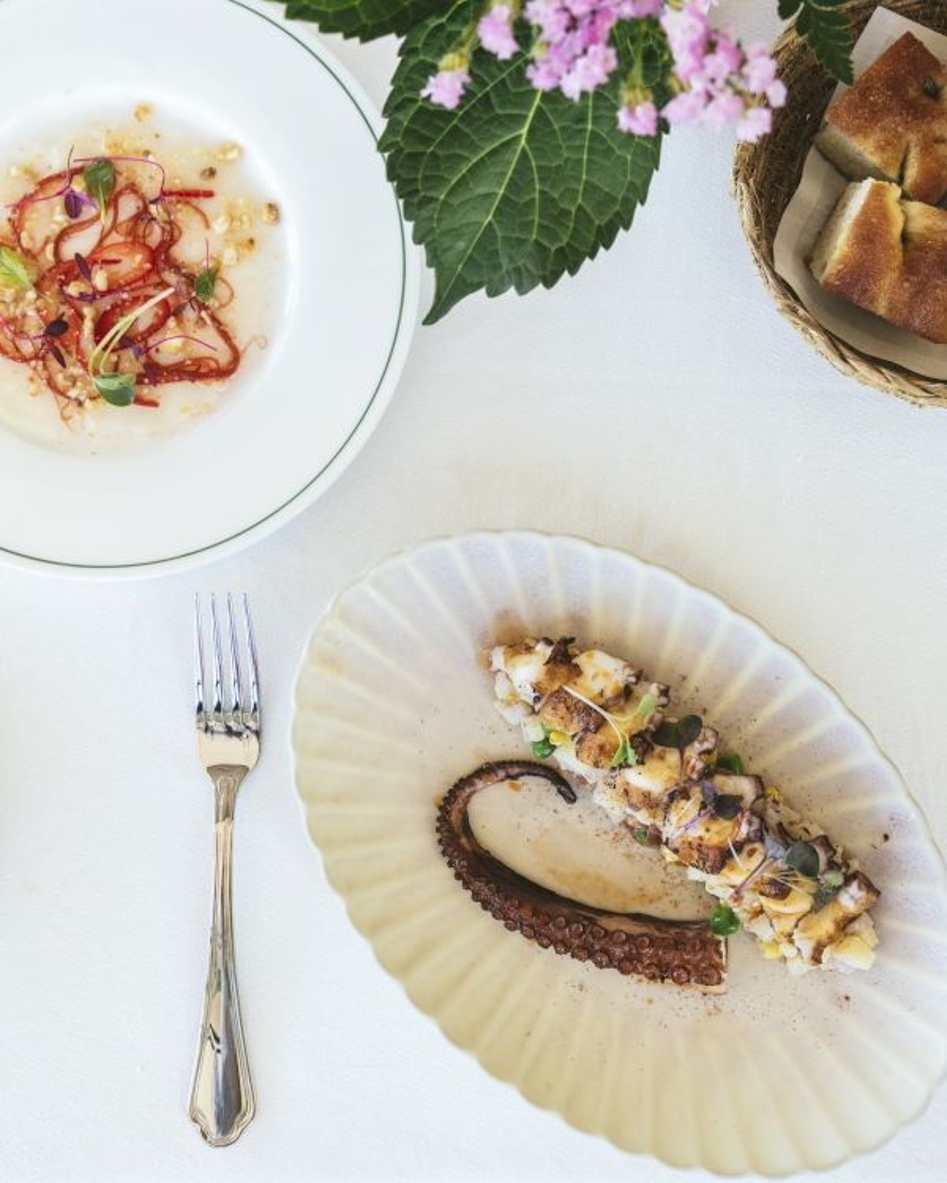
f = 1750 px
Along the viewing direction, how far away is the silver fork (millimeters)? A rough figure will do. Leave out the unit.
632
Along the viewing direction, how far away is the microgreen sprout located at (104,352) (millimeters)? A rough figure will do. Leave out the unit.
635
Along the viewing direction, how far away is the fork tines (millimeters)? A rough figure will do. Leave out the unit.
634
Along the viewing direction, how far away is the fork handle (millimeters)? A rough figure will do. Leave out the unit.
629
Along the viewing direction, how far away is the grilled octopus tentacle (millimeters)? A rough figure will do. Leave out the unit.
628
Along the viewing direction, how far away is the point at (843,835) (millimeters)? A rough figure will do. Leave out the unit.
625
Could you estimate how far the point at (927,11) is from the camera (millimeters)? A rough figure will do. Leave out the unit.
606
